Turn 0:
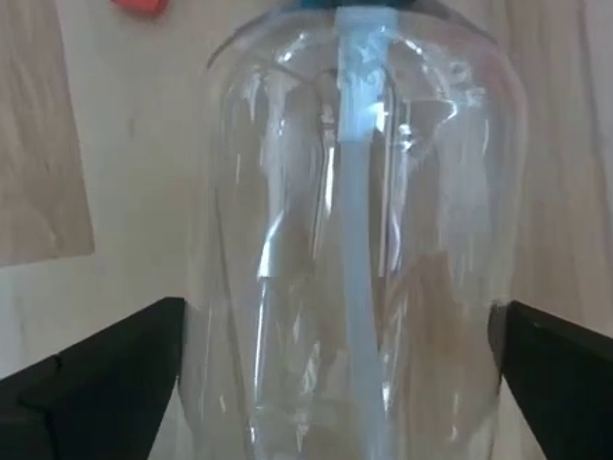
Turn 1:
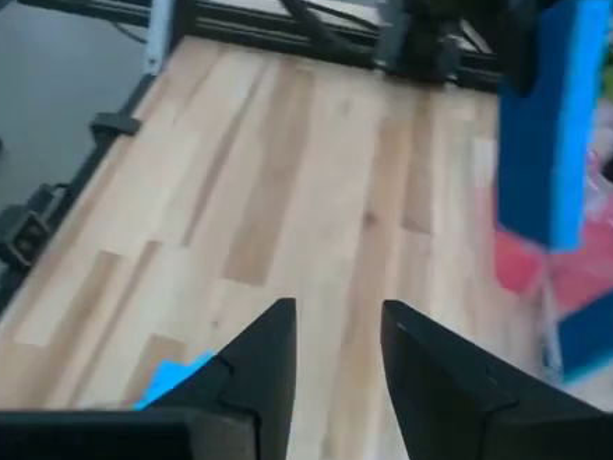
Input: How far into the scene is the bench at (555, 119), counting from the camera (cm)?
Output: 19.4
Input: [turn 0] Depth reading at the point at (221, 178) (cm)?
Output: 13.7
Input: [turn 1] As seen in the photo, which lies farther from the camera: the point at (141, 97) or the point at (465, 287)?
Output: point at (141, 97)
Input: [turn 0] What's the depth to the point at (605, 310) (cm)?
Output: 14.0
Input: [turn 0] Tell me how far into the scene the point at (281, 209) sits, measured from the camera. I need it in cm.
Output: 12.6
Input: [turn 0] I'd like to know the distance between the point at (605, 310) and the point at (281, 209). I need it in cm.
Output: 10.5
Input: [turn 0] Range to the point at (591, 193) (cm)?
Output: 13.8
